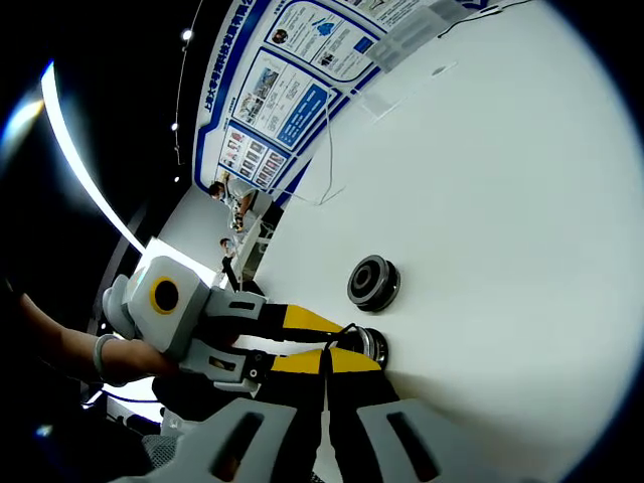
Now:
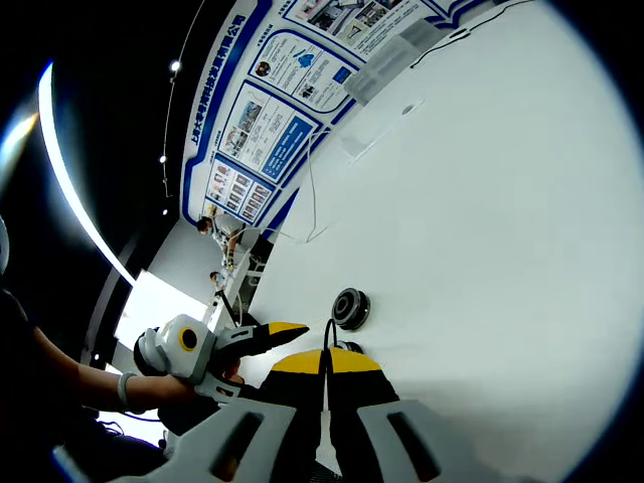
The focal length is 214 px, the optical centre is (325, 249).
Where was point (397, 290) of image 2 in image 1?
[439, 262]
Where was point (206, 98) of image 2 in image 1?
[220, 65]
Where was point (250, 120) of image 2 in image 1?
[265, 87]
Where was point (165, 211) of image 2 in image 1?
[177, 178]
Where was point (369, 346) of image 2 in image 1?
[392, 334]
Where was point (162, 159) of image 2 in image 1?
[174, 126]
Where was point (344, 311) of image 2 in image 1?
[366, 286]
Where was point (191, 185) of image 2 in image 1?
[204, 152]
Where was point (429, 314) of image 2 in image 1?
[484, 299]
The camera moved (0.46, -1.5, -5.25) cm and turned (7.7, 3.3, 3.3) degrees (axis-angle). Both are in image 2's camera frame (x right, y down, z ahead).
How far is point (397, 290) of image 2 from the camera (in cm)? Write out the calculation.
Same point in image 1: (439, 262)
Lens distortion: too large to triangulate
Depth by eye ≈ 18.7 cm
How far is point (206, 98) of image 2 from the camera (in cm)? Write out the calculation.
Same point in image 1: (220, 65)
Lens distortion: too large to triangulate
Depth by eye ≈ 184.2 cm
